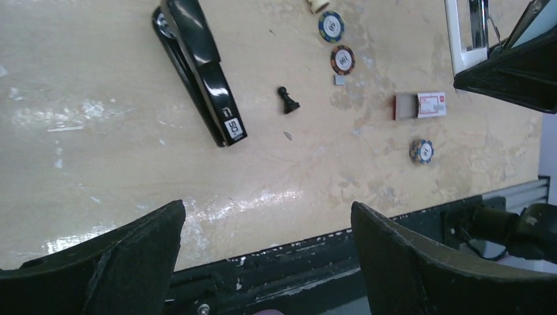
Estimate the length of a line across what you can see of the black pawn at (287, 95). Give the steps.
True span ≈ 3.0 cm
Endpoints: (285, 87), (292, 111)
Apparent span = sqrt((292 - 285)^2 + (111 - 87)^2) = 25 px
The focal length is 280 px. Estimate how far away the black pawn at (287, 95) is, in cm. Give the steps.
Distance from the camera = focal length * true span / apparent span = 280 * 3.0 / 25 = 33.6 cm
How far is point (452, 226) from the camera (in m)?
0.51
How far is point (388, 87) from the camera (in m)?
0.42
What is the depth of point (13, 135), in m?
0.24
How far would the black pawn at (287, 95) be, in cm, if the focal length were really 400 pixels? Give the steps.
Distance from the camera = focal length * true span / apparent span = 400 * 3.0 / 25 = 48.0 cm
